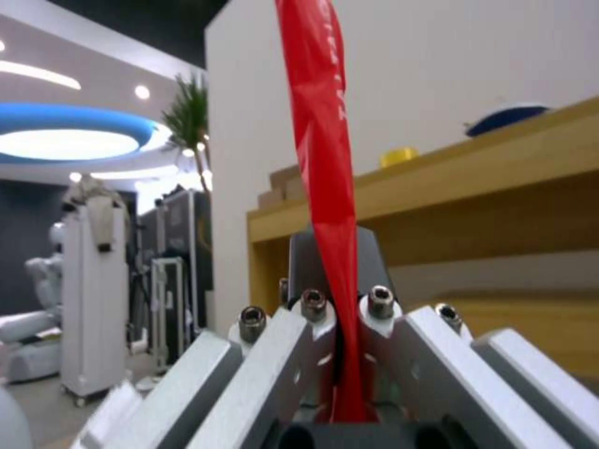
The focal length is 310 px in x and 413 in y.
I'm trying to tell which is farther from the camera, the spot at pixel (551, 53) or the spot at pixel (82, 360). Answer in a sentence.
Answer: Between the spot at pixel (82, 360) and the spot at pixel (551, 53), the one that lies farther from the camera is the spot at pixel (82, 360).
How much extra depth does the spot at pixel (354, 68) have over the spot at pixel (447, 65)? Answer in a sentence.
Answer: The offset in depth of the spot at pixel (354, 68) relative to the spot at pixel (447, 65) is 25.1 centimetres.
what depth is the spot at pixel (396, 250) at
Answer in a sentence.
Answer: Seen from the camera, the spot at pixel (396, 250) lies at a depth of 122.2 centimetres.
Is it the spot at pixel (460, 88) or the spot at pixel (515, 136) that's farther from the camera? Answer in a sentence.
Answer: Between the spot at pixel (515, 136) and the spot at pixel (460, 88), the one that lies farther from the camera is the spot at pixel (460, 88).
